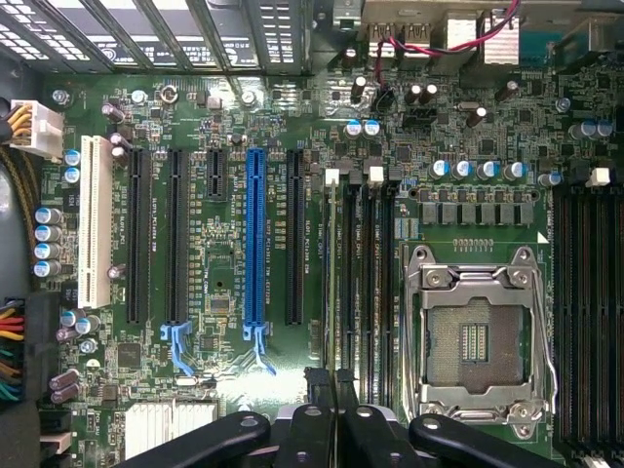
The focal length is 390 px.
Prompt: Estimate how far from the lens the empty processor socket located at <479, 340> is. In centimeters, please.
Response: 20.1 centimeters

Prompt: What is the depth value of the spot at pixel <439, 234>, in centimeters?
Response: 20.4 centimeters

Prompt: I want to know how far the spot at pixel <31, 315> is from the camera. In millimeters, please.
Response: 180 millimeters

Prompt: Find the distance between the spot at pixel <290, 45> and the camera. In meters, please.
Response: 0.175 meters

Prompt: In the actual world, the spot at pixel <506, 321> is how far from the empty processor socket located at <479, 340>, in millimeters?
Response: 18 millimeters

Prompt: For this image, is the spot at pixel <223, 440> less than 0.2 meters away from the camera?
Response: Yep

